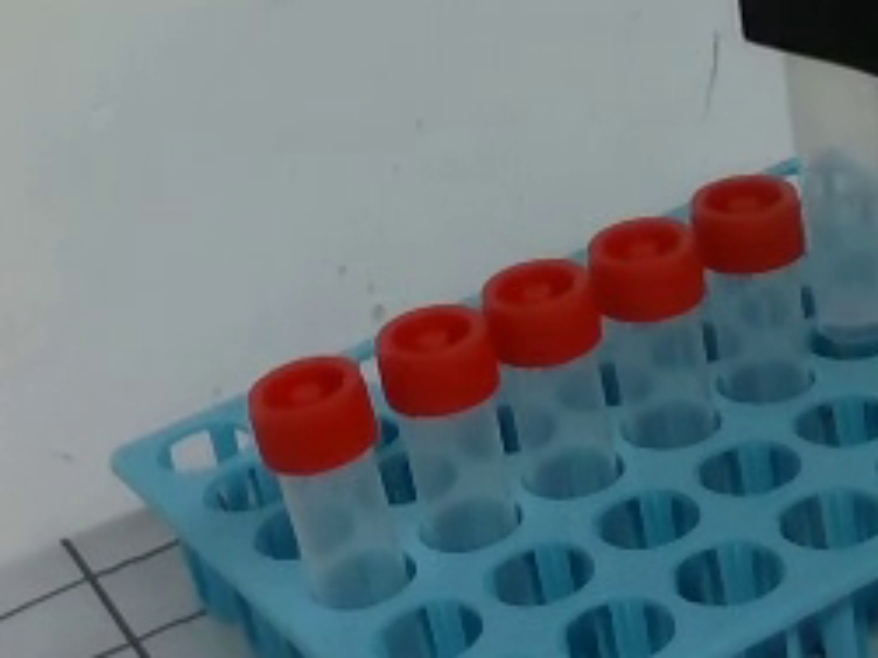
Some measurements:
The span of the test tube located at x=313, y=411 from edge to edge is 2.3 cm.
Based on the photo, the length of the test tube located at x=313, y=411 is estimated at 6.4 cm.
